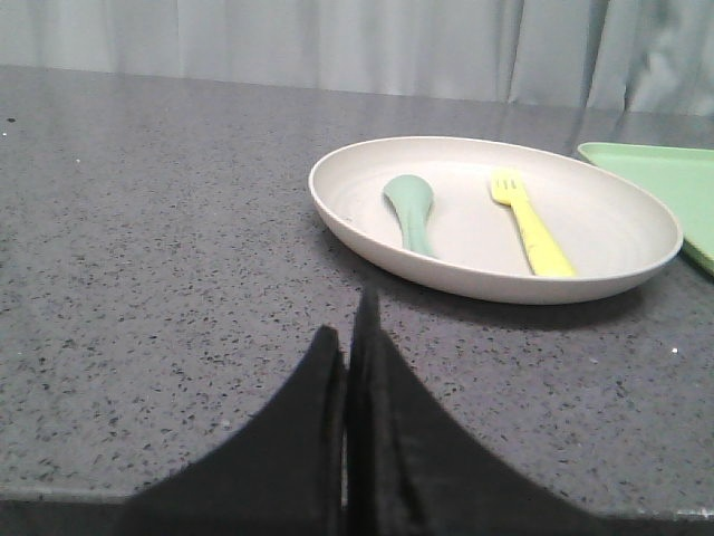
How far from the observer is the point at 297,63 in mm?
731

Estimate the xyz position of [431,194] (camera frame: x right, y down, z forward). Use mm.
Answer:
(52, -34, 386)

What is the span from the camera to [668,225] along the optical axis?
33.0cm

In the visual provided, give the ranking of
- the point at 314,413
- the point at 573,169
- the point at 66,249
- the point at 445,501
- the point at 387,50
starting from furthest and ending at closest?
the point at 387,50
the point at 573,169
the point at 66,249
the point at 314,413
the point at 445,501

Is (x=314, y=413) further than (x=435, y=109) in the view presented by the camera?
No

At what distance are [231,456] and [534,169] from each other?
0.405m

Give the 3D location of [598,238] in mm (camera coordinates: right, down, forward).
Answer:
(157, -3, 358)

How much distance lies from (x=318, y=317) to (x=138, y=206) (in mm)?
170

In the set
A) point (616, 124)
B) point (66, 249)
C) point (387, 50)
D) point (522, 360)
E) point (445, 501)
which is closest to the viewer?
point (445, 501)

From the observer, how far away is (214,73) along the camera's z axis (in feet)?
2.393

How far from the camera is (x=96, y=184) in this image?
387 mm

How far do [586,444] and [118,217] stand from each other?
28.8 centimetres

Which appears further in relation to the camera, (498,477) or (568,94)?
(568,94)

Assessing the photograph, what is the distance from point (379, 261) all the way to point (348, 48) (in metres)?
0.512

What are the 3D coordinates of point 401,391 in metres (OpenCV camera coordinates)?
(0.007, 0.024, 0.090)

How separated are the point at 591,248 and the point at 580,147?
20.8cm

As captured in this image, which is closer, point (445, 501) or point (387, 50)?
point (445, 501)

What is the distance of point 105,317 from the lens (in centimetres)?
25.1

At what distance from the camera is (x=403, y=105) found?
69.7 centimetres

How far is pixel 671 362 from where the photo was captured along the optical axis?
0.252m

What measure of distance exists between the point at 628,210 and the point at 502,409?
0.215 meters

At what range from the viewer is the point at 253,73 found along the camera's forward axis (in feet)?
2.403

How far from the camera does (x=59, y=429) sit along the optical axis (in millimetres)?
193
